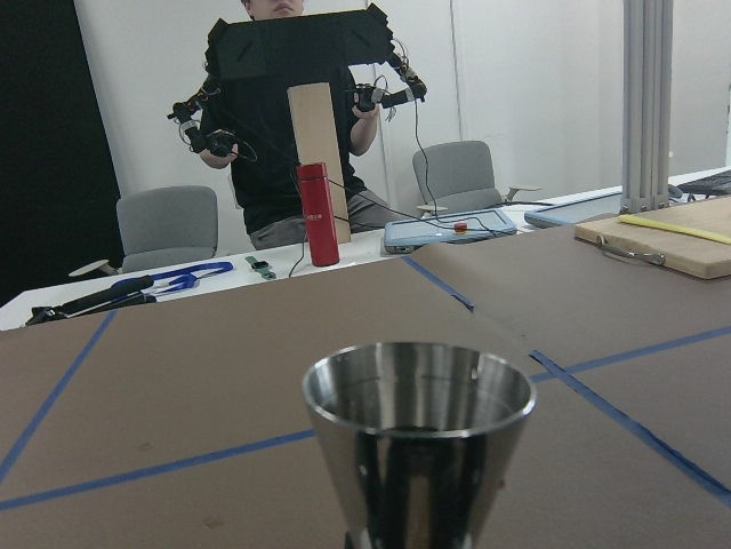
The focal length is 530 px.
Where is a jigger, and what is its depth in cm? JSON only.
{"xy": [417, 422], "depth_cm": 18.5}
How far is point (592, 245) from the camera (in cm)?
70.7
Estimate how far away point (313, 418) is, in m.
0.159
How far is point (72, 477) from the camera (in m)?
0.355
